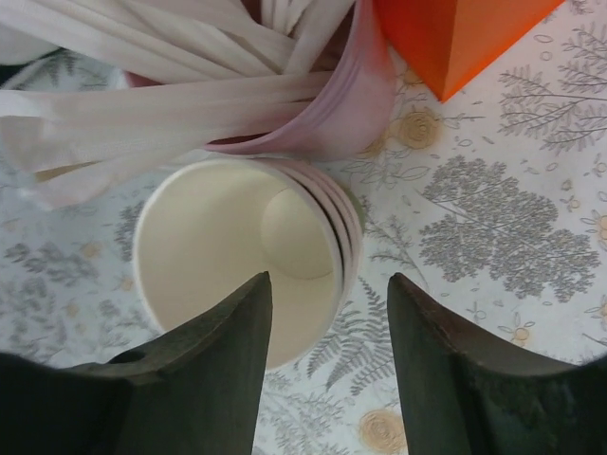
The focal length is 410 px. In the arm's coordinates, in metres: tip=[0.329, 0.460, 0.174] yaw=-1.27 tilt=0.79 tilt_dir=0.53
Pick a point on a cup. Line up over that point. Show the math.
Cup: at (245, 217)
Going straight down, the gripper lands at: (344, 268)
Gap right in the picture ≈ -0.071 m
Gap up in the picture ≈ 0.018 m
Picture right, in the arm's axes = (cos(yaw), sin(yaw)) = (cos(-1.27), sin(-1.27)) = (0.296, -0.955)
Picture up, in the arm's axes = (-sin(yaw), cos(yaw)) = (0.955, 0.296)
Move = gap right * picture right + gap up * picture up = -0.071 * (0.296, -0.955) + 0.018 * (0.955, 0.296) = (-0.004, 0.073) m
Target = tip + move = (0.329, 0.460) + (-0.004, 0.073) = (0.325, 0.533) m
Distance to move = sqrt((-0.004)^2 + 0.073^2) = 0.073 m
Already lined up (within 0.02 m)? 0.073 >= 0.02, so no
